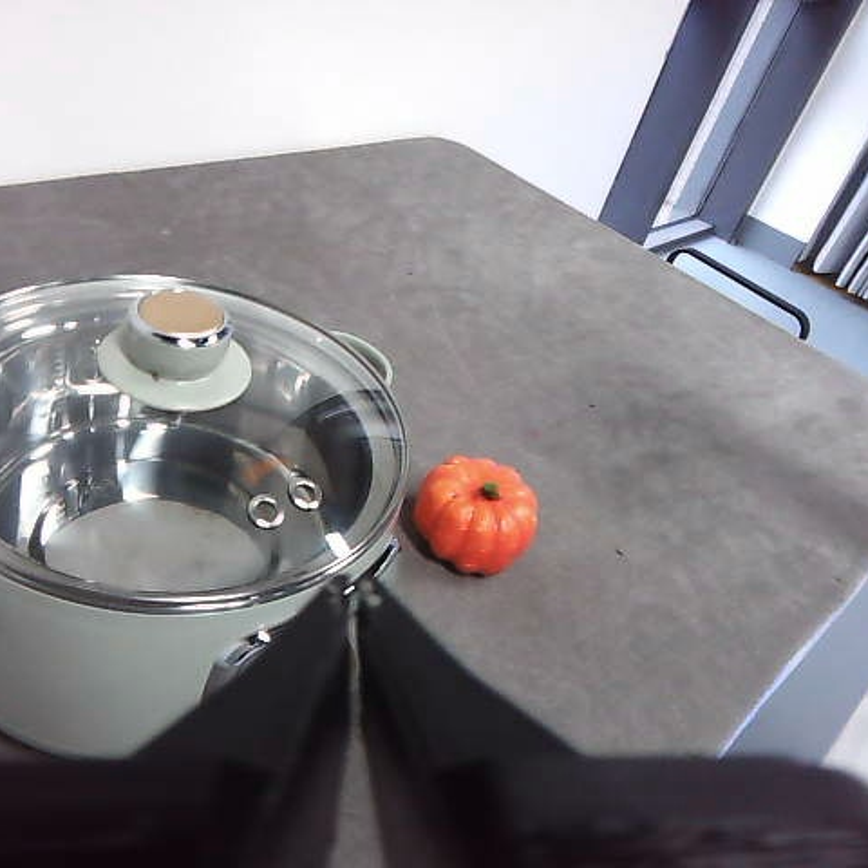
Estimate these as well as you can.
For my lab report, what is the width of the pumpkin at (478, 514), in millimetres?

80 millimetres.

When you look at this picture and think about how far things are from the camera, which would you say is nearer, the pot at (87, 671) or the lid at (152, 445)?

The pot.

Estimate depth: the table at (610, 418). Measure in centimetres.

72.9 centimetres.

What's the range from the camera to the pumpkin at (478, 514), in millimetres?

529 millimetres.

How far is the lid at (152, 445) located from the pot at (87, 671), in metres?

0.183 metres.

